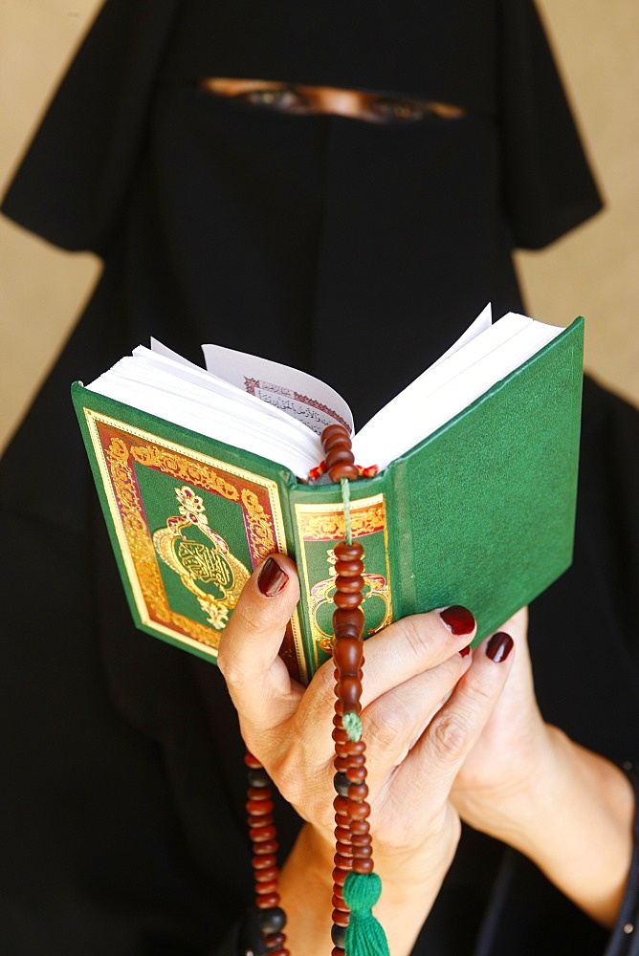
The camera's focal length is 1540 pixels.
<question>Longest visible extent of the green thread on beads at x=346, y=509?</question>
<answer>0.9 in</answer>
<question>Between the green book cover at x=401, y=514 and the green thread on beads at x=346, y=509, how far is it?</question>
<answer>1.2 in</answer>
